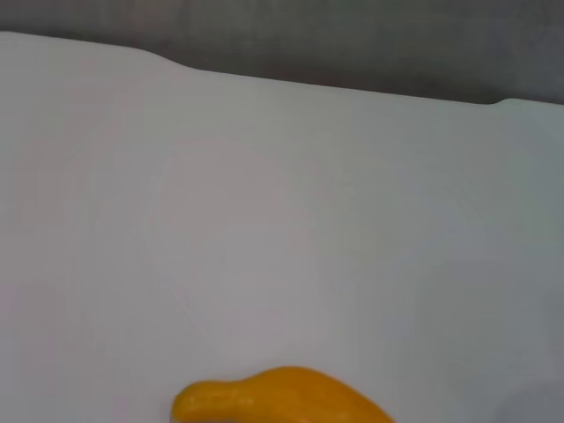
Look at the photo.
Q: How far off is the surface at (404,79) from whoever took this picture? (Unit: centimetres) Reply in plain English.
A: In camera coordinates, the surface at (404,79) has a depth of 58.1 centimetres.
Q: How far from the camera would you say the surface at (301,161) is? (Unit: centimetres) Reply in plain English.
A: The estimated depth of the surface at (301,161) from the camera is 41.8 centimetres.
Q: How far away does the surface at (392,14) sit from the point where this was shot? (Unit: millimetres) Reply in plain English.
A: The estimated depth of the surface at (392,14) from the camera is 526 millimetres.
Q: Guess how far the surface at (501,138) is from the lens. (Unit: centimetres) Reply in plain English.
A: Seen from the camera, the surface at (501,138) lies at a depth of 53.0 centimetres.
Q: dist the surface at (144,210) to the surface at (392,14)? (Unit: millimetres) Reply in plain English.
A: The surface at (144,210) and the surface at (392,14) sit about 333 millimetres from each other.
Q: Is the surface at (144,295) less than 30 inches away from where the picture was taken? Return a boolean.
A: true
